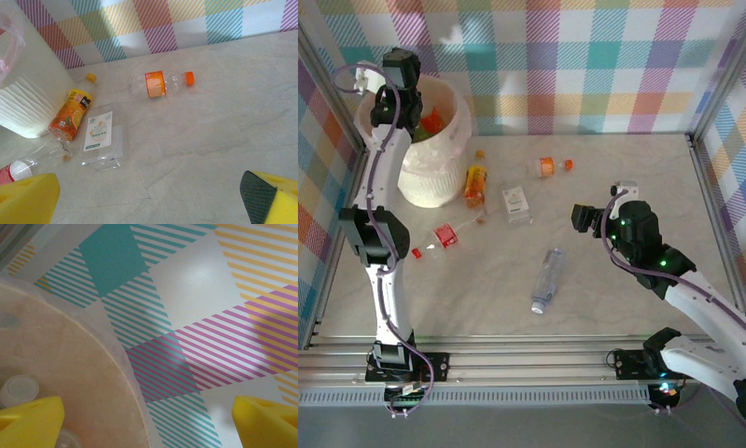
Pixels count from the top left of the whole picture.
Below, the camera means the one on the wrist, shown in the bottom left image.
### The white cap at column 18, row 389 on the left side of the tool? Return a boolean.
True

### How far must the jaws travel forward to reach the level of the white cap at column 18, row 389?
7.9cm in the pointing direction.

